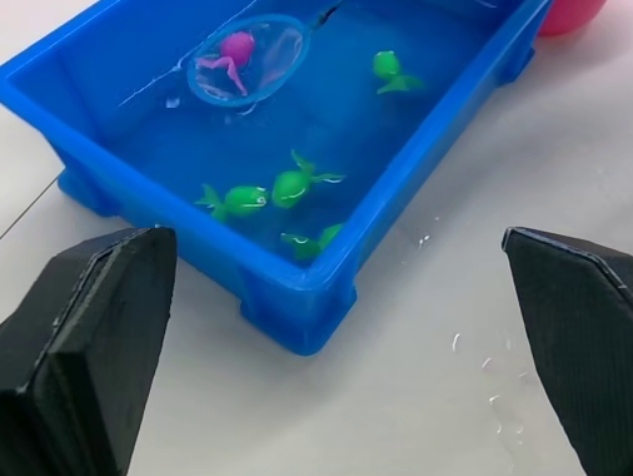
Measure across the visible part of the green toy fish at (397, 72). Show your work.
Actual span ≈ 2.0 cm
Edges: (395, 56), (400, 91)
Span in pixels = √((400 - 395)² + (91 - 56)²) = 35 px
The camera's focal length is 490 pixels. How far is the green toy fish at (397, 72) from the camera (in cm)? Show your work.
Depth = focal length · actual span / span in pixels = 490 · 2.0 / 35 = 28.0 cm
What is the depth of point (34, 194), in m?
0.23
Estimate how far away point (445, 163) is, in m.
0.25
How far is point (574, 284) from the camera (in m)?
0.07
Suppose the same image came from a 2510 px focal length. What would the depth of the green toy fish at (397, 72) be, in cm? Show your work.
Depth = focal length · actual span / span in pixels = 2510 · 2.0 / 35 = 143.4 cm
